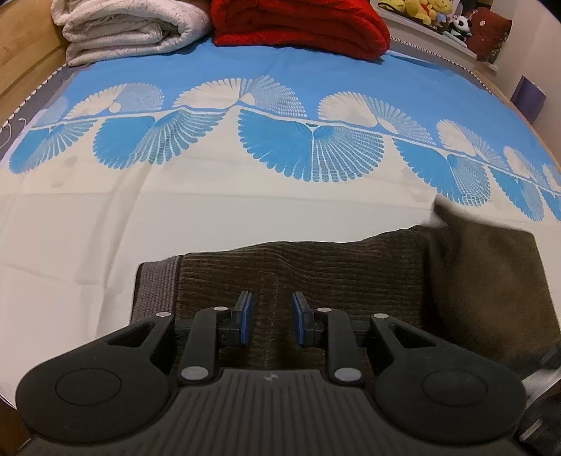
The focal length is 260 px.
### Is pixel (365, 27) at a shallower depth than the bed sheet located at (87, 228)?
no

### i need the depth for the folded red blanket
about 600 mm

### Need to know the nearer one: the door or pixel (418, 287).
not found

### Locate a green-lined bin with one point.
not in frame

